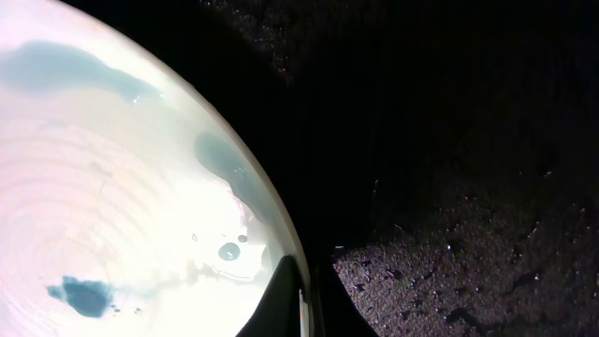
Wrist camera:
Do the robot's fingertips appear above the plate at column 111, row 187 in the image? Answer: No.
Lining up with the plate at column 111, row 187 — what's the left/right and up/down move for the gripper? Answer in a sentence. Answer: You'd go 60 mm to the left and 25 mm up.
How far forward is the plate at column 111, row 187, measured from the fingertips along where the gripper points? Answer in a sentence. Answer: I'd say 14 mm.
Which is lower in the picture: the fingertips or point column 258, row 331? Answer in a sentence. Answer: In the picture, point column 258, row 331 appears lower than the fingertips.
